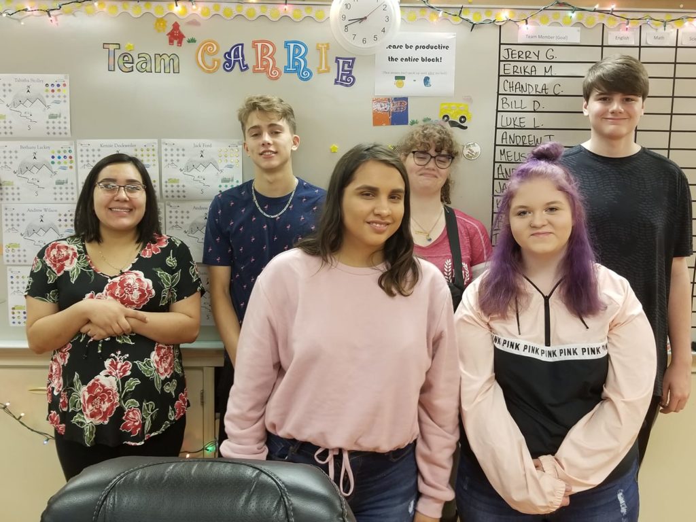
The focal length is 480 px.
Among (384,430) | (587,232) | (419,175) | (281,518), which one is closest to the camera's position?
(281,518)

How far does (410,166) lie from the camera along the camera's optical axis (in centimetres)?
184

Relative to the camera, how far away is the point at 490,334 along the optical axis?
4.37 feet

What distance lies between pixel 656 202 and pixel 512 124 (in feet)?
2.05

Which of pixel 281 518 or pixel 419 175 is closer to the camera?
pixel 281 518

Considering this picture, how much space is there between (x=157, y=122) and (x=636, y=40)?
6.44 ft

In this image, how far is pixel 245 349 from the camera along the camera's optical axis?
4.09ft

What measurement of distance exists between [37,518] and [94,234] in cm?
144

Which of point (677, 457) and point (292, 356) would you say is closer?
point (292, 356)

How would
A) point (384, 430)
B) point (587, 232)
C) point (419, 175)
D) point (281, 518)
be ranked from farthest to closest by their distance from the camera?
point (419, 175) → point (587, 232) → point (384, 430) → point (281, 518)

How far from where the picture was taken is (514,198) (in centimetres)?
133

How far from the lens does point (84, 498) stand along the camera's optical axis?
2.38ft

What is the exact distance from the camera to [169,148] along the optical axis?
1.98 m

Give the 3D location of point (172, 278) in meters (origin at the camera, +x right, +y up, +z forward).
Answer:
(-0.61, -0.06, 1.67)

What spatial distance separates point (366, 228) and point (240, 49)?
117 centimetres

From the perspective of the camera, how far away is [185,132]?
198 cm

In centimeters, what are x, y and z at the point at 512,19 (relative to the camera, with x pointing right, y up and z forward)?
(66, 96, 194)

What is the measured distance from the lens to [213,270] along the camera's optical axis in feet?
6.19

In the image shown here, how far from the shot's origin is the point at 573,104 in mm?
1980

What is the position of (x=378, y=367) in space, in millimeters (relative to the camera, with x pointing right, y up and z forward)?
(75, -257, 1170)

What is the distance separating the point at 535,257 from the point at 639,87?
2.57 ft

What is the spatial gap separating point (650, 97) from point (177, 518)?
2218 mm

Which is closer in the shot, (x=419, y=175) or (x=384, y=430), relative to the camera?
(x=384, y=430)
